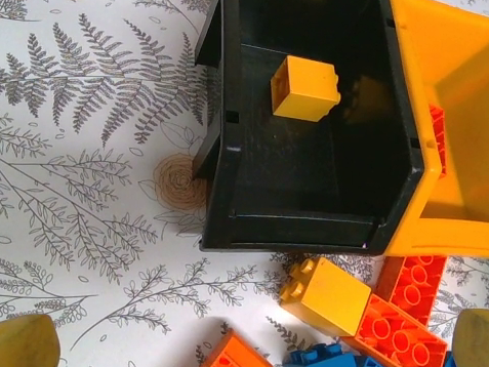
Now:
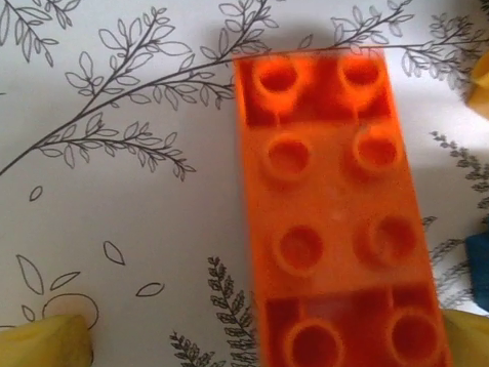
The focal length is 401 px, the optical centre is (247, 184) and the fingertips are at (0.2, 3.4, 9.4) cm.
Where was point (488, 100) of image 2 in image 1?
[286, 303]
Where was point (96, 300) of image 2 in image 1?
out of view
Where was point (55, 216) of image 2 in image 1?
[110, 349]
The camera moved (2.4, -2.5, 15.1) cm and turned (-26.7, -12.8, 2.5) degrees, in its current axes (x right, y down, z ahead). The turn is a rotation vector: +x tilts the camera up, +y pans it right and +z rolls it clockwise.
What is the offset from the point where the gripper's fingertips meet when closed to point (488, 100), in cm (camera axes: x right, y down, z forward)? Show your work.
Match in image 1: (286, 303)
Lens distortion: small
Without the rotation = (286, 303) rotated by (26.7, 12.8, -2.5) degrees = (381, 108)
Disparity in x = 381 - 488 = -107 px
Pixels from centre = 381 - 247 = 134 px
Depth = (focal length · move right - pixels from centre · move ahead) / disparity = (401 · 2.4 - 134 · 15.1) / (-107) = (962.4 - 2023.4) / (-107) = -1061 / (-107) = 9.9 cm
Right of the camera = (x - centre x) · depth / focal length = (488 - 247) · 9.9 / 401 = 5.9 cm
Down from the camera = (y - centre y) · depth / focal length = (100 - 184) · 9.9 / 401 = -2.1 cm
Offset = (right, down, depth) - fingertips = (5.9, -2.1, 9.9) - (0.2, 3.4, 9.4) = (5.7, -5.5, 0.5) cm
Between the fingers? no
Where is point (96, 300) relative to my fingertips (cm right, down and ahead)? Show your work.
Match in image 1: out of view, so can't triangulate
Estimated depth ≈ 9.4 cm
Right of the camera = (x - centre x) · depth / focal length = (96 - 247) · 9.4 / 401 = -3.5 cm
Down from the camera = (y - centre y) · depth / focal length = (300 - 184) · 9.4 / 401 = 2.7 cm
Offset = (right, down, depth) - fingertips = (-3.5, 2.7, 9.4) - (0.2, 3.4, 9.4) = (-3.7, -0.7, 0.0) cm
Between the fingers? maybe
